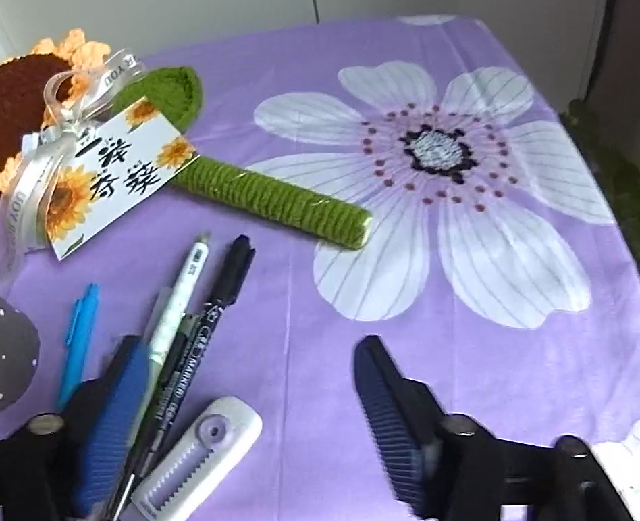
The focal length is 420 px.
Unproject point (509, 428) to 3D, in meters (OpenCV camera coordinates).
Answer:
(0.087, 0.074, 0.162)

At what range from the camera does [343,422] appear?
6.82 inches

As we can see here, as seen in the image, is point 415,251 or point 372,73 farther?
point 372,73

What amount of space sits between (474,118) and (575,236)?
11.2 cm

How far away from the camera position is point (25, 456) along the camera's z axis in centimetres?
5.6

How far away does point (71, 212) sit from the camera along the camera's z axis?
0.23m

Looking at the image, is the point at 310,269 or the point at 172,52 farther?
the point at 172,52

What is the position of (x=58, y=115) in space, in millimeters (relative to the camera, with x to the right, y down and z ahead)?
(-177, -99, 233)

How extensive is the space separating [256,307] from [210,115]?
0.574ft

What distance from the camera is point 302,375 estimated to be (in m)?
0.19

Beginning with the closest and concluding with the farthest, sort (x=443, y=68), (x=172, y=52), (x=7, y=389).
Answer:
(x=7, y=389), (x=443, y=68), (x=172, y=52)

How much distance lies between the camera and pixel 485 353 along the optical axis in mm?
184

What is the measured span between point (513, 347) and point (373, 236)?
0.10 meters

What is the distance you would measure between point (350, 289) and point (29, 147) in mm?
248

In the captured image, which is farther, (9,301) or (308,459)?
(9,301)

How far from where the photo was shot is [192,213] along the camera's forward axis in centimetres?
24.8

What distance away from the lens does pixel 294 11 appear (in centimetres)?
54.4

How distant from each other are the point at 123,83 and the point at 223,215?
144mm

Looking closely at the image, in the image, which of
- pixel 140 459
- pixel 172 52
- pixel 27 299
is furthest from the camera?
pixel 172 52

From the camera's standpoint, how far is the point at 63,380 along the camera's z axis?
0.18 m

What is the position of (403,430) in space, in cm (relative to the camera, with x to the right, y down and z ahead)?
(1.8, 3.5, 8.1)

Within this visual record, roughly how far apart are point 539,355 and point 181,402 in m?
0.17

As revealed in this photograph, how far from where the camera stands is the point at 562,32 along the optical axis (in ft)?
1.88
